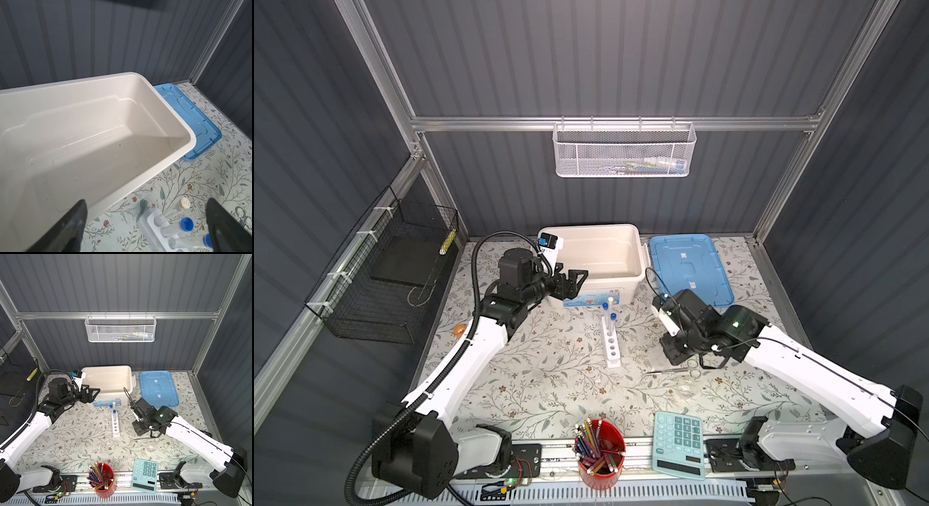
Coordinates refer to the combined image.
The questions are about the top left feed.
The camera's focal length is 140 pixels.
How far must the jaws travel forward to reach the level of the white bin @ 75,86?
roughly 23.2 cm
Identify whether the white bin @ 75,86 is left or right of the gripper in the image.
left
